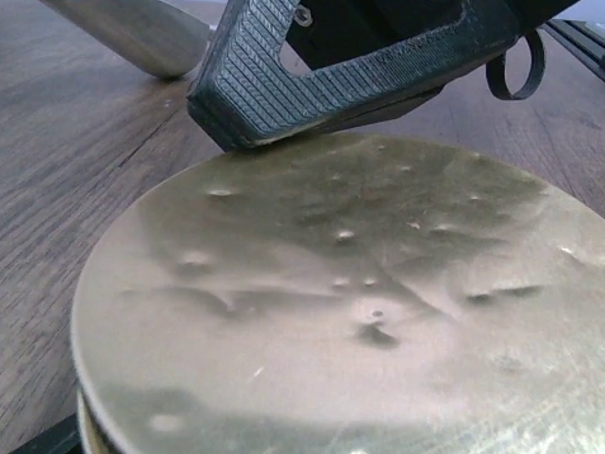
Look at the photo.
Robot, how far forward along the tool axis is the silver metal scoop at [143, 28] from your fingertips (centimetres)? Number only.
24

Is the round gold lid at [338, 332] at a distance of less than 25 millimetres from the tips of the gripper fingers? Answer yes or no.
No

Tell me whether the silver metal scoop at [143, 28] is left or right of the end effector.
left

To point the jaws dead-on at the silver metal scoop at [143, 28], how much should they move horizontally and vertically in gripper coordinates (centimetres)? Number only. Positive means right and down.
[-13, -6]

